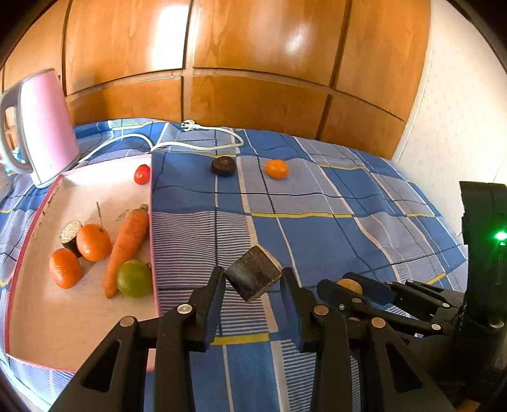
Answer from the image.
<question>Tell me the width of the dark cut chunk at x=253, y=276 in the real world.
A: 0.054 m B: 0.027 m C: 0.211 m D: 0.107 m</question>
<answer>B</answer>
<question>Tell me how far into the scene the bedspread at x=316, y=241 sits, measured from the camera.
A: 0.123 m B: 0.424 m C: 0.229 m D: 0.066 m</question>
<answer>C</answer>
